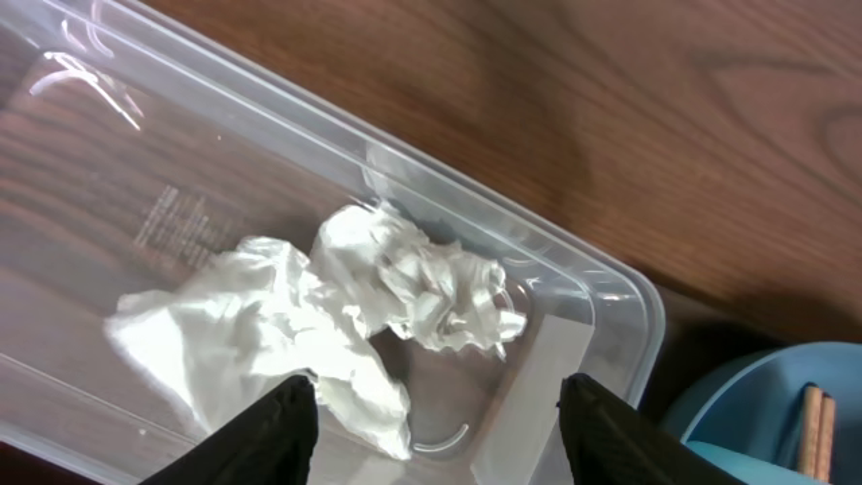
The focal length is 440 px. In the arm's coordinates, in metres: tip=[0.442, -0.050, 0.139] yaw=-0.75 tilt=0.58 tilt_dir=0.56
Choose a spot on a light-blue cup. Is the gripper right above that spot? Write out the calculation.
Light-blue cup: at (734, 412)
Spot straight below the gripper: (387, 332)
Offset right in the image ≈ 0.200 m
Offset up in the image ≈ -0.046 m
Image right, in the arm's axes = (cos(yaw), sin(yaw)) = (cos(-0.75), sin(-0.75)) = (0.732, -0.682)
Image up, in the arm's axes = (-sin(yaw), cos(yaw)) = (0.682, 0.732)
Move = offset right * image right + offset up * image up = 0.200 * (0.732, -0.682) + (-0.046) * (0.682, 0.732) = (0.115, -0.170) m
Target = tip + move = (0.442, -0.050) + (0.115, -0.170) = (0.557, -0.220) m
Distance to move = sqrt(0.115^2 + (-0.170)^2) = 0.205 m
Lined up (within 0.02 m)? 0.205 >= 0.02, so no
